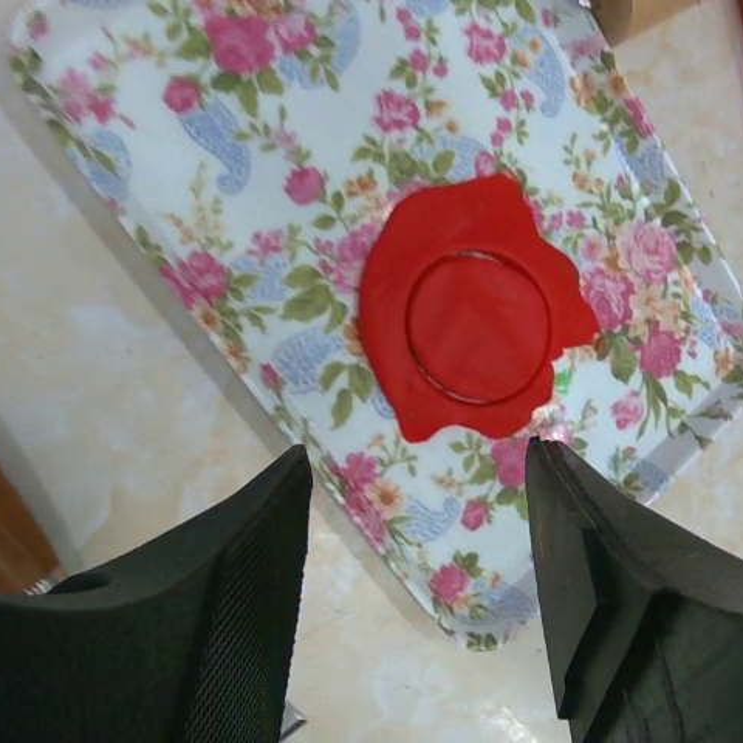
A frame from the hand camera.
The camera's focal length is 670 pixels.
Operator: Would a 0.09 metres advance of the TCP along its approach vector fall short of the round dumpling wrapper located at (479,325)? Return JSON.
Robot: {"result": true}
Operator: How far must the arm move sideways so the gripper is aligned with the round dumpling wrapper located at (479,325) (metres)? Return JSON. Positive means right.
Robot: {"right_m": 0.021}
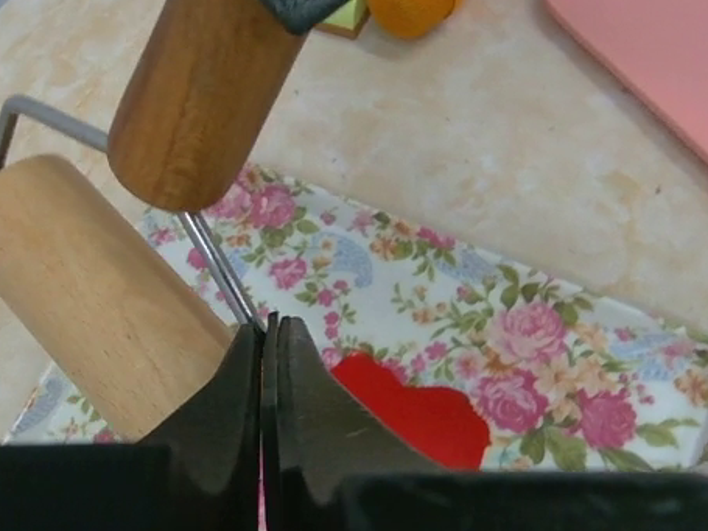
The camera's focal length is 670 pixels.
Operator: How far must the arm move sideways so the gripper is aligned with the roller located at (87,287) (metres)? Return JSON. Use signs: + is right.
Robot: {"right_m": -0.045}
